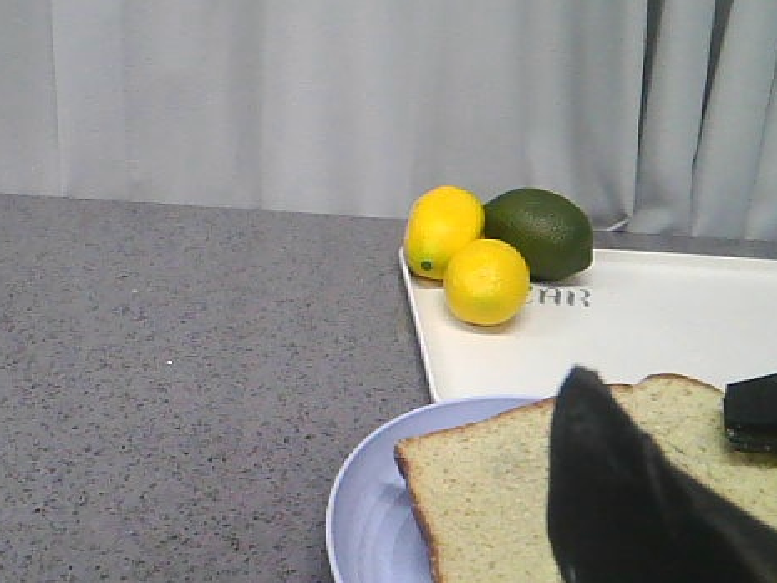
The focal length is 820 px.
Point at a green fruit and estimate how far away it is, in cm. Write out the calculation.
Position in the image: (537, 219)
Edges: (503, 194), (582, 268)
Apparent size = √((582 − 503)² + (268 − 194)²) = 108 px
True size ≈ 8.3 cm
Distance = focal length × true size / apparent size = 820 × 8.3 / 108 = 63.0 cm
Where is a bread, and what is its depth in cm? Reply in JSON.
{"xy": [477, 478], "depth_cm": 34.5}
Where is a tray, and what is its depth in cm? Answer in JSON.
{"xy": [717, 319], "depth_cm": 61.7}
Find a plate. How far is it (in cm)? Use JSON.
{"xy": [376, 552], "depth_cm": 36.8}
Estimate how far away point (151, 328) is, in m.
0.557
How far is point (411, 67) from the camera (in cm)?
71.2
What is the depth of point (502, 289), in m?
0.560
